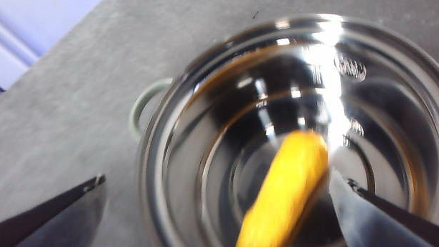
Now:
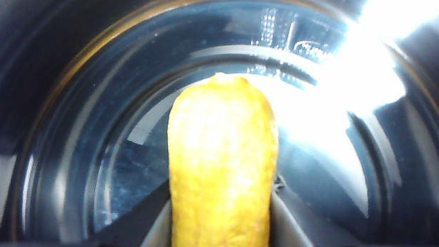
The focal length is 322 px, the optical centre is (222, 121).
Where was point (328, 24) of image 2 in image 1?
[344, 107]
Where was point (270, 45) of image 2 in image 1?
[320, 116]
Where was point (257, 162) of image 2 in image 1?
[304, 149]
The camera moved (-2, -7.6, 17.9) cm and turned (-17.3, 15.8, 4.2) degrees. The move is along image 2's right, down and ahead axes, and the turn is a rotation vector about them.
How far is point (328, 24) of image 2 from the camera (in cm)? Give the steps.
Same point in image 1: (344, 107)
Lens distortion: small
Corrected for the turn = (344, 107) rotated by (17.3, -15.8, -4.2) degrees = (249, 3)
Shift in x = 249 - 328 = -79 px
Pixels from centre = 249 - 222 = 27 px
Depth = (focal length * move right - pixels from centre * move ahead) / shift = (322 * (-2) - 27 * 17.9) / (-79) = (-644 - 483.3) / (-79) = -1127.3 / (-79) = 14.3 cm
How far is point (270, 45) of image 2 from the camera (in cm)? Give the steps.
Same point in image 1: (320, 116)
Lens distortion: small
Corrected for the turn = (320, 116) rotated by (17.3, -15.8, -4.2) degrees = (226, 13)
Shift in x = 226 - 270 = -44 px
Pixels from centre = 226 - 222 = 4 px
Depth = (focal length * move right - pixels from centre * move ahead) / shift = (322 * (-2) - 4 * 17.9) / (-44) = (-644 - 71.6) / (-44) = -715.6 / (-44) = 16.3 cm
